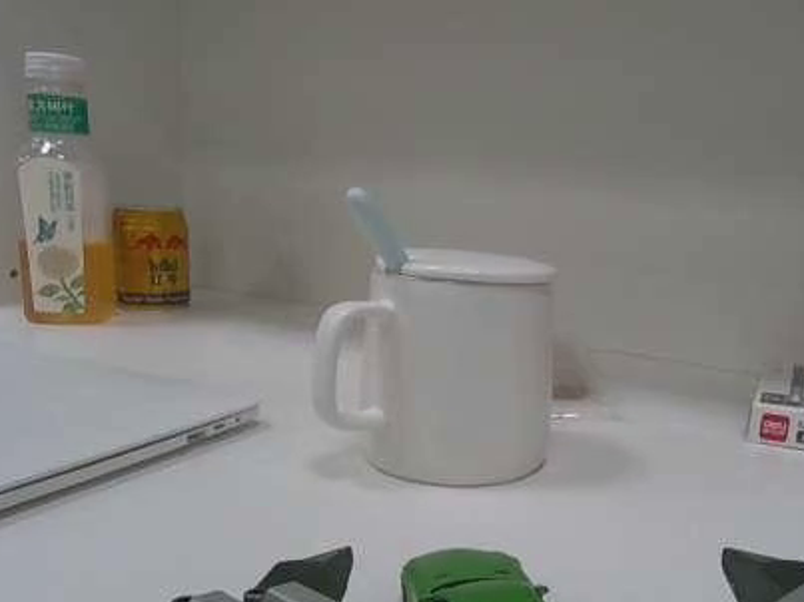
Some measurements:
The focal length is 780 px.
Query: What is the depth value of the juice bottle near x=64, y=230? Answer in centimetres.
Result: 59.4 cm
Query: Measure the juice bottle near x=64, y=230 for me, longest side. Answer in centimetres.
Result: 20.4 cm
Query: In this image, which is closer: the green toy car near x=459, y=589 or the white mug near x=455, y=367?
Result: the green toy car
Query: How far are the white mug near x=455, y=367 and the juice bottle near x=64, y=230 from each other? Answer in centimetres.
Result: 42.4 cm
